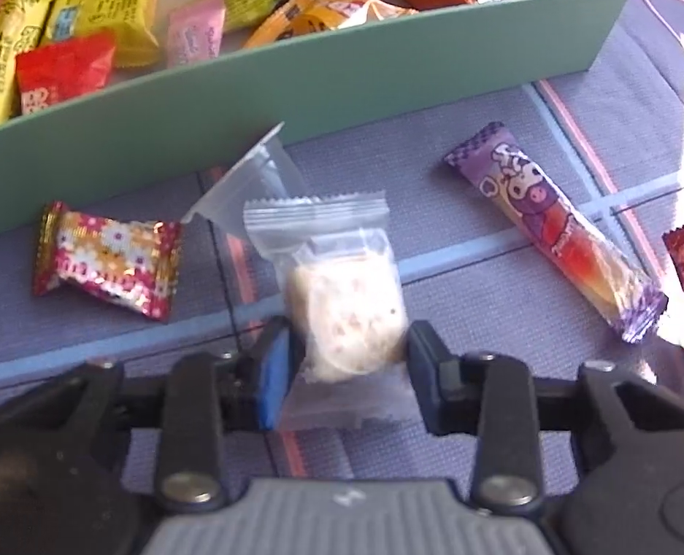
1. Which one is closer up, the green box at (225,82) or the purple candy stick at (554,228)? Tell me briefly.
The green box, it seems.
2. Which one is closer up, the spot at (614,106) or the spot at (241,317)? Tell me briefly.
The spot at (241,317), it seems.
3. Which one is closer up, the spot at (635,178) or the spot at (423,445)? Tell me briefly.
The spot at (423,445), it seems.
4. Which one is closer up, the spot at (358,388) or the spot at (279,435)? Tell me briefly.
The spot at (358,388), it seems.
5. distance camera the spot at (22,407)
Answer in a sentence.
It's about 7.8 centimetres away.
